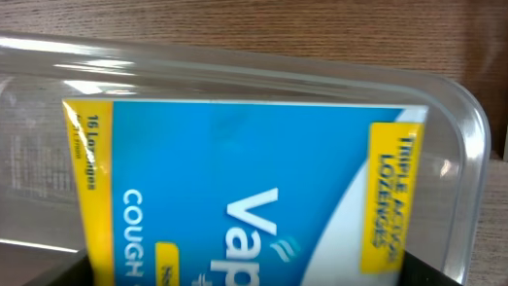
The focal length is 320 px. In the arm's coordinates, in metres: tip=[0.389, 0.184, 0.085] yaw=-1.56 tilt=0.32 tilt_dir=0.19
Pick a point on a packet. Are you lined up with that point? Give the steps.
Packet: at (246, 195)
Spot straight below the gripper: (250, 252)
Offset right in the picture ≈ 0.000 m
Offset up in the picture ≈ 0.025 m
Picture right, in the arm's axes = (cos(yaw), sin(yaw)) = (cos(-1.56), sin(-1.56)) = (0.011, -1.000)
Picture up, in the arm's axes = (-sin(yaw), cos(yaw)) = (1.000, 0.011)
Move = offset right × picture right + offset up × picture up = 0.000 × (0.011, -1.000) + 0.025 × (1.000, 0.011) = (0.025, 0.000) m
Goal = tip + move = (0.389, 0.184) + (0.025, 0.000) = (0.414, 0.184) m
Distance to move = √(0.025² + 0.000²) = 0.025 m
Lined up (within 0.02 m)? 0.025 ≥ 0.02, so no
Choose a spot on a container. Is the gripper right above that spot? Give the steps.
Container: at (13, 73)
Spot straight below the gripper: (250, 252)
Offset right in the picture ≈ -0.152 m
Offset up in the picture ≈ 0.061 m
Picture right, in the arm's axes = (cos(yaw), sin(yaw)) = (cos(-1.56), sin(-1.56)) = (0.011, -1.000)
Picture up, in the arm's axes = (-sin(yaw), cos(yaw)) = (1.000, 0.011)
Move = offset right × picture right + offset up × picture up = -0.152 × (0.011, -1.000) + 0.061 × (1.000, 0.011) = (0.059, 0.153) m
Goal = tip + move = (0.389, 0.184) + (0.059, 0.153) = (0.448, 0.337) m
Distance to move = √(0.059² + 0.153²) = 0.164 m
Lined up (within 0.02 m)? 0.164 ≥ 0.02, so no
